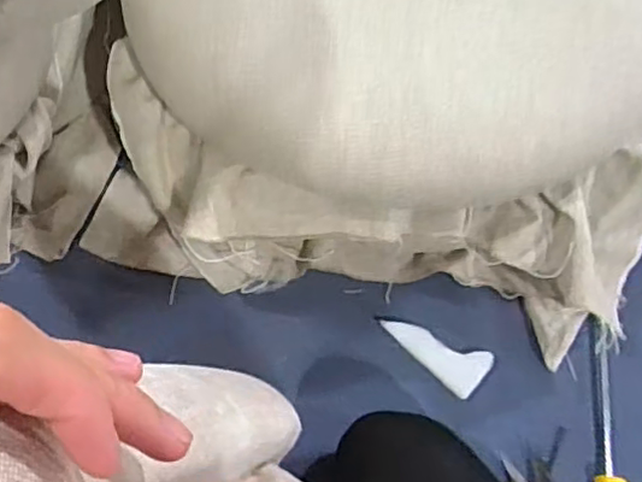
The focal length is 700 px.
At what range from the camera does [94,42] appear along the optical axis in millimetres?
654

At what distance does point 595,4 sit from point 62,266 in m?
0.500

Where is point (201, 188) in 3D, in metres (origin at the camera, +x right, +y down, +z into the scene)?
(-0.092, -0.041, 0.530)

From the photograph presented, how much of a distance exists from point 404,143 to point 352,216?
89 mm

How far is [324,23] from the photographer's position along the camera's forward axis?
1.668ft

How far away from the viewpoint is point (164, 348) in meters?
0.657

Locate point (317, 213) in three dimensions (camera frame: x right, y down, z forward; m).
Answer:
(-0.005, -0.022, 0.570)

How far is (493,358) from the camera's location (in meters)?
0.701

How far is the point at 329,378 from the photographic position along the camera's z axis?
67.6 centimetres

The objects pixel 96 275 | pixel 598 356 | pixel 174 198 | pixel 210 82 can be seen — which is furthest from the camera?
pixel 598 356

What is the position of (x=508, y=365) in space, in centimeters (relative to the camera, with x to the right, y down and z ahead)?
(16.8, 11.5, 70.8)

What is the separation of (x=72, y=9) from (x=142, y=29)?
84 mm

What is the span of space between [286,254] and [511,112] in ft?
0.858

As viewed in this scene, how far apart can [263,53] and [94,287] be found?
297 mm

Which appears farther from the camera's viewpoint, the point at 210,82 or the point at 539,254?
the point at 539,254

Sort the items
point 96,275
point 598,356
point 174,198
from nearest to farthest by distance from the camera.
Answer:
1. point 174,198
2. point 96,275
3. point 598,356

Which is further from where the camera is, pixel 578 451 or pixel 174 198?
pixel 578 451

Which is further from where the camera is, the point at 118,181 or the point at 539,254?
the point at 118,181

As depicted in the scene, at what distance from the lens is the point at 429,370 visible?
69.2cm

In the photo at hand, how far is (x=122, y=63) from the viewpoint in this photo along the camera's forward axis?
1.831 ft

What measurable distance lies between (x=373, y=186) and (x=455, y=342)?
25.9cm

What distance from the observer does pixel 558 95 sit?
1.729ft

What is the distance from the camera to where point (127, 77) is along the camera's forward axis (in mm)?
552
